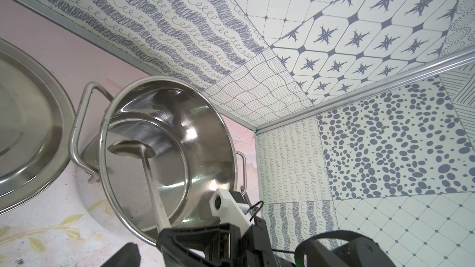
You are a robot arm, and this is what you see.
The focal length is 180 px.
end effector lateral offset to the round lid at (x=25, y=113) (meters; positive means right)	-0.30
camera-to-round lid at (x=25, y=113) distance (meters)	0.27
